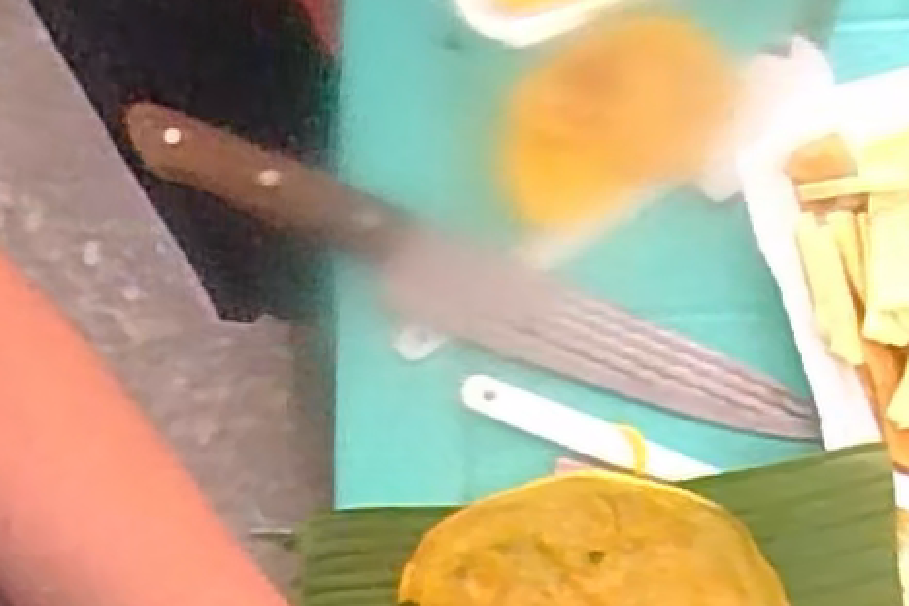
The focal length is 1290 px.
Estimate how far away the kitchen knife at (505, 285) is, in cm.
53.2
